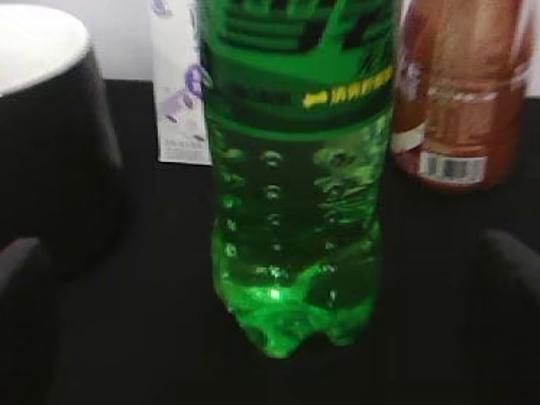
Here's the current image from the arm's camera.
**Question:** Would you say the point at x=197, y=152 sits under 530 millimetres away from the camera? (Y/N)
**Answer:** Y

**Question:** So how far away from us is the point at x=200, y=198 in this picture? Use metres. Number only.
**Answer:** 0.378

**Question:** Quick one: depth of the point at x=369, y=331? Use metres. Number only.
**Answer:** 0.298

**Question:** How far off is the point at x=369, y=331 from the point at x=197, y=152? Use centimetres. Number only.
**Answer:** 14.8

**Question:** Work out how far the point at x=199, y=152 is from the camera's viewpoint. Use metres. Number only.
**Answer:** 0.392

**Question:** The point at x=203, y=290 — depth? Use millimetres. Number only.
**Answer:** 324

